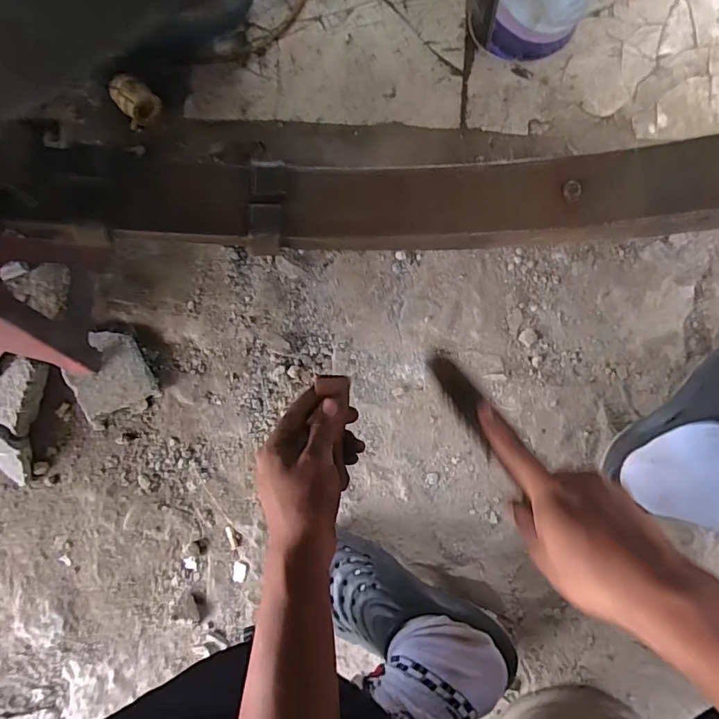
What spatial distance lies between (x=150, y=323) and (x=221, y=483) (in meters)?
0.237

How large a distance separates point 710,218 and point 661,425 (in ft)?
0.864

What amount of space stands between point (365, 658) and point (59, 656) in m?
0.399

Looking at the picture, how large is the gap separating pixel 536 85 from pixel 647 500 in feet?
1.798

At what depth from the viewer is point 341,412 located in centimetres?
43.6

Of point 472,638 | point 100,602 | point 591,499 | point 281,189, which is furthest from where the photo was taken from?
point 100,602

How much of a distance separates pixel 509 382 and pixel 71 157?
19.94 inches

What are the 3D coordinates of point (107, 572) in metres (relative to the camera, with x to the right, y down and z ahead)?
(-0.332, 0.280, 0.656)

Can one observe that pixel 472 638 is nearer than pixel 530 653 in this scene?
Yes

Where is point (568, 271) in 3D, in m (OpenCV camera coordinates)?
(0.266, -0.113, 0.633)

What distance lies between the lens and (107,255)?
67.4 cm

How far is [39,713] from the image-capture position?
63.5 centimetres

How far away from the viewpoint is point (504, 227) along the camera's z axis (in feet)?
1.364

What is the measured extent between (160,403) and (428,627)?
438 mm

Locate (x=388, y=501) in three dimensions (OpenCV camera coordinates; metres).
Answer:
(0.036, 0.178, 0.622)

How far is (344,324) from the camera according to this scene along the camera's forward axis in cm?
65.1

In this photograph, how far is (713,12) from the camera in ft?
2.207

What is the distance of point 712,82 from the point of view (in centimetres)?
65.9

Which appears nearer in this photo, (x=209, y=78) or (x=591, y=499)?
(x=591, y=499)

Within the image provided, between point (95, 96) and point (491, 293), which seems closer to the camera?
point (491, 293)

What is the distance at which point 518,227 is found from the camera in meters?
0.414

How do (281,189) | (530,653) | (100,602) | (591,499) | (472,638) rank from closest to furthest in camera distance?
(591,499) < (281,189) < (472,638) < (530,653) < (100,602)

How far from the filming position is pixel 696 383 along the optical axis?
553 millimetres
